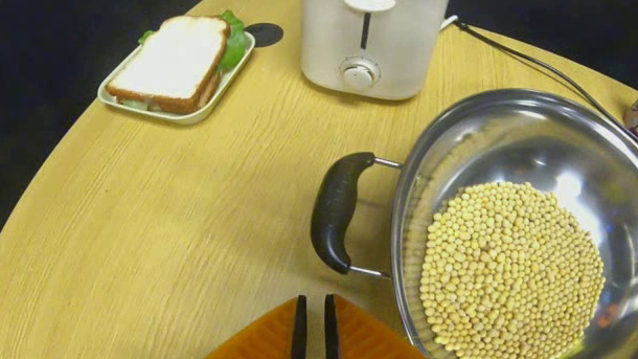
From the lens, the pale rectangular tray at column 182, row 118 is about 10.4 inches away.
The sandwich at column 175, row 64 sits 10.7 inches from the camera.
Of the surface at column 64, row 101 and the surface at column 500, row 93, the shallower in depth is the surface at column 500, row 93.
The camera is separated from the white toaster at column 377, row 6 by 8.0 inches.
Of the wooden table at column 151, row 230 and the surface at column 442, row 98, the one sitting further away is the surface at column 442, row 98.
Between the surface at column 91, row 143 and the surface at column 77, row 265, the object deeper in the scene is the surface at column 91, row 143.
